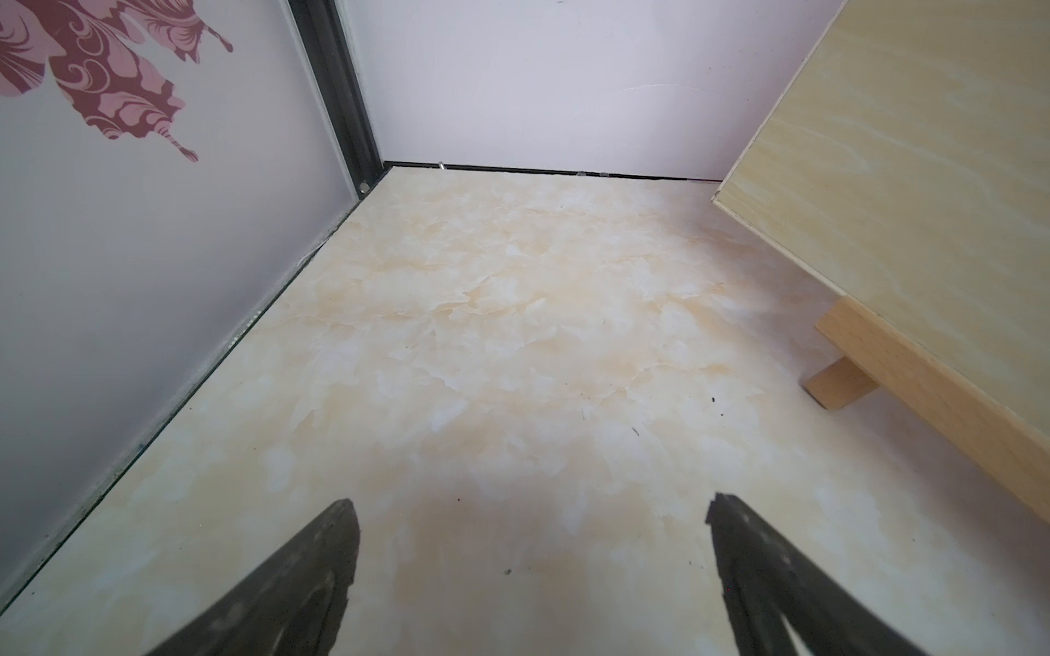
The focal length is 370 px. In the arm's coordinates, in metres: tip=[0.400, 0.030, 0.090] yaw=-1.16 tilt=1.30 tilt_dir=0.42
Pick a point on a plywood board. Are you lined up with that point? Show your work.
Plywood board: pixel (891, 174)
Going straight down, the gripper lands at: (531, 601)
Offset right in the image ~ 0.175 m
Offset up in the image ~ 0.137 m
Image right, in the arm's axes = (cos(yaw), sin(yaw)) = (cos(-1.16), sin(-1.16)) = (0.399, -0.917)
Image up, in the arm's axes = (-sin(yaw), cos(yaw)) = (0.917, 0.399)
Move = offset right * image right + offset up * image up = 0.175 * (0.399, -0.917) + 0.137 * (0.917, 0.399) = (0.195, -0.106) m
Goal = tip + move = (0.400, 0.030) + (0.195, -0.106) = (0.595, -0.076) m
Distance to move = sqrt(0.195**2 + (-0.106)**2) = 0.222 m
Lined up (within 0.02 m)? 0.222 >= 0.02, so no
